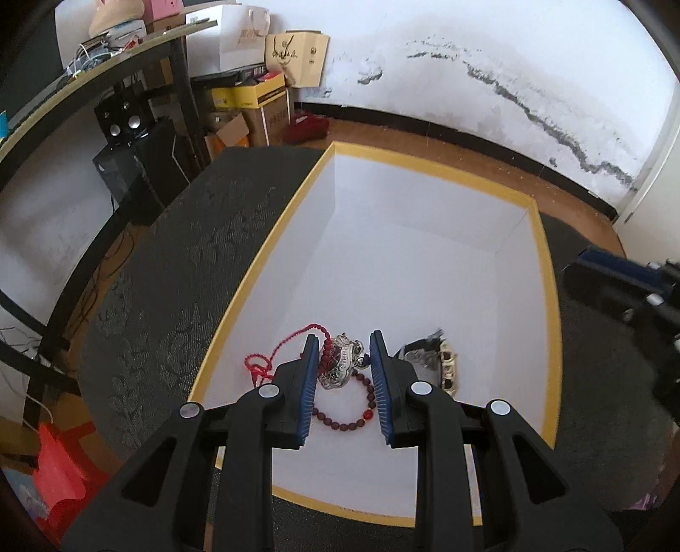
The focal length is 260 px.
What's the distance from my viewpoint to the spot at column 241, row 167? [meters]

0.410

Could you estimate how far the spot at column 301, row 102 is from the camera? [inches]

53.6

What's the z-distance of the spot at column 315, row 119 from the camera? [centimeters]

123.0

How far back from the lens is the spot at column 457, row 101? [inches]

42.9

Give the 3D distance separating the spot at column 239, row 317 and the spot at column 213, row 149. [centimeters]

97.7

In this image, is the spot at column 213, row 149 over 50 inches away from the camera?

No.

